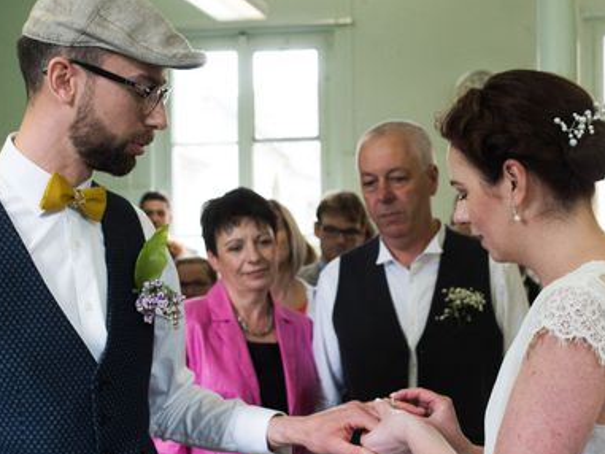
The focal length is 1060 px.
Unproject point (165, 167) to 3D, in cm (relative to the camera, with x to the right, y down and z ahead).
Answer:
(-110, -48, 857)

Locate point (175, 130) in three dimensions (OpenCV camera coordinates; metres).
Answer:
(-1.02, -0.77, 8.62)

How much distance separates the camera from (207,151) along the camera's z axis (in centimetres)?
858

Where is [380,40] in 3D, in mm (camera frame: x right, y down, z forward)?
(600, -1434, 8182)

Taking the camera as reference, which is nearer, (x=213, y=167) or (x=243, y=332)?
(x=243, y=332)

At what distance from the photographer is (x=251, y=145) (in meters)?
8.50

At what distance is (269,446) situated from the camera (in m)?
2.03

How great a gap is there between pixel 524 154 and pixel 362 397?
56.9 inches

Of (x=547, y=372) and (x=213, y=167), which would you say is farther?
(x=213, y=167)

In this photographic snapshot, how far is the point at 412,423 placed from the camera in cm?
170

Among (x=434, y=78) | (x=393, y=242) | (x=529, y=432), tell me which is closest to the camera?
(x=529, y=432)

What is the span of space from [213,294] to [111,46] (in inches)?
58.0

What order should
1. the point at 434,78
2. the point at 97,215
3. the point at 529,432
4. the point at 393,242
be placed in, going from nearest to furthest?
the point at 529,432 < the point at 97,215 < the point at 393,242 < the point at 434,78

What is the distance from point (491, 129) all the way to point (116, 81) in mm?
608

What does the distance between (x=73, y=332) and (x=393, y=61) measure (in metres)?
6.73

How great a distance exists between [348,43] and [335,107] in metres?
0.50

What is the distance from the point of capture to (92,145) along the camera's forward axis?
175 centimetres

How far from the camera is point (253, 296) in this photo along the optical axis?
309 cm

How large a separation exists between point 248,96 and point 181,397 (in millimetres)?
6618

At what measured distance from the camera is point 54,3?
1721 millimetres

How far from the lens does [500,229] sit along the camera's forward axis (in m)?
1.69

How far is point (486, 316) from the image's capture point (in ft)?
9.56

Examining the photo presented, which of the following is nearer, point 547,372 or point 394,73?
point 547,372
